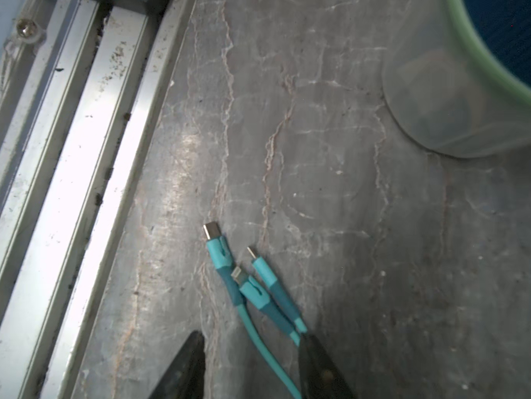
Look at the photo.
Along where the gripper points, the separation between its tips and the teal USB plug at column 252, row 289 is 1.1 inches.
